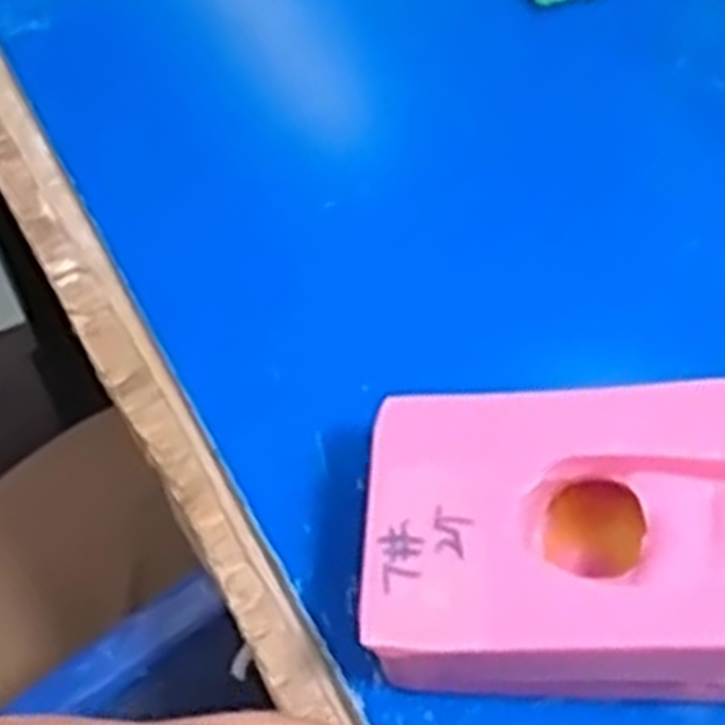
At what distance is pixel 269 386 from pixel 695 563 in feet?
0.307

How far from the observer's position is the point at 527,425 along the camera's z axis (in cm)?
20.9

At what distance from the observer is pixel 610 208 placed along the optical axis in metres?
0.275

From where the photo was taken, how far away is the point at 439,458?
21.1cm

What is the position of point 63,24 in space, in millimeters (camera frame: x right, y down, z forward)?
(-69, -78, 296)

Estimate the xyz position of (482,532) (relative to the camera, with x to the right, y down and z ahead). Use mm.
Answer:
(19, 28, 204)

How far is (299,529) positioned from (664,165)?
0.389ft

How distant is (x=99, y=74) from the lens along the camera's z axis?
0.956ft

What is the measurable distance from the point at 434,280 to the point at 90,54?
98mm

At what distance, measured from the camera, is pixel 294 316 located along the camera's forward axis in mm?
260

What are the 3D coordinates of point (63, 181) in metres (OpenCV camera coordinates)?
(-0.065, -0.039, 0.277)

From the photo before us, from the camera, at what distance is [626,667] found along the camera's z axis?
19.7 cm

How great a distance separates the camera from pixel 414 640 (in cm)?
19.8

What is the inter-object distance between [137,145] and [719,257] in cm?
12.9

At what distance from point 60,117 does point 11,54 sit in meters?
0.022

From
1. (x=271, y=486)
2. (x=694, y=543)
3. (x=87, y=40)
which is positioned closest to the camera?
(x=694, y=543)

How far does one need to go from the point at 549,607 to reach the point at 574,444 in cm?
2.8

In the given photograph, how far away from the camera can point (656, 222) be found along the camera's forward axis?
272mm

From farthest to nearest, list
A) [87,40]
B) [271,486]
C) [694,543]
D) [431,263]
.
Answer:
[87,40] > [431,263] > [271,486] > [694,543]

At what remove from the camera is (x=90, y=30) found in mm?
296

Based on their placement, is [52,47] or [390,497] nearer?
[390,497]

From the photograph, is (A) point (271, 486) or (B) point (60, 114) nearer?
(A) point (271, 486)

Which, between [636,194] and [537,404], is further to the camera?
[636,194]
